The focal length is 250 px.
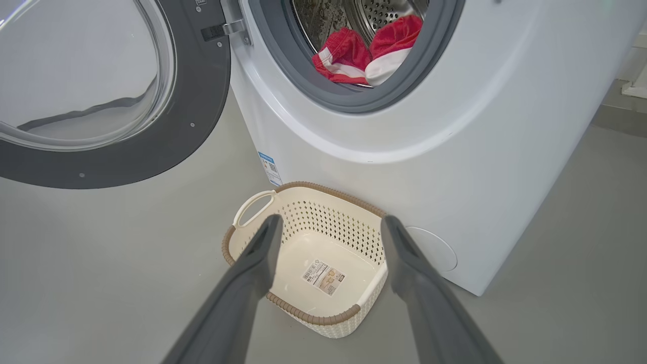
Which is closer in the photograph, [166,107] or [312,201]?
[166,107]

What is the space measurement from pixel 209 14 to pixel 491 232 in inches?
20.40

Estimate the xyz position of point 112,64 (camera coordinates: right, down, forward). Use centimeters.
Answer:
(-30.8, -17.6, 35.3)

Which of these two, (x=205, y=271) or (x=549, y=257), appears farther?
(x=205, y=271)

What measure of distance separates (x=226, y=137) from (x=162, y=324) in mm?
735

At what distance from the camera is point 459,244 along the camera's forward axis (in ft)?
1.186

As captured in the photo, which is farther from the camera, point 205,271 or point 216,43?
point 205,271

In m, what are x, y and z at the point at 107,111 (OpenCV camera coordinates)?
(-0.335, -0.114, 0.378)

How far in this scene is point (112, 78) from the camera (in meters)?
0.362

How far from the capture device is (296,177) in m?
0.592

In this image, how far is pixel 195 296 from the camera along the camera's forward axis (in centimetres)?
50.6

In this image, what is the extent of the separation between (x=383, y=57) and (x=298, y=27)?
0.555 ft

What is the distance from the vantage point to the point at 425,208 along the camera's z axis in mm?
364

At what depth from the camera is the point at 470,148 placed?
267 mm

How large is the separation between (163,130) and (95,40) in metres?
0.151

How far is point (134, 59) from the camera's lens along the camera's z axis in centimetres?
36.3

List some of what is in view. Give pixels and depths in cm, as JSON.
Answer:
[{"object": "basket", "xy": [304, 315], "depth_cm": 31.6}]

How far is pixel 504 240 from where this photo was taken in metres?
0.303
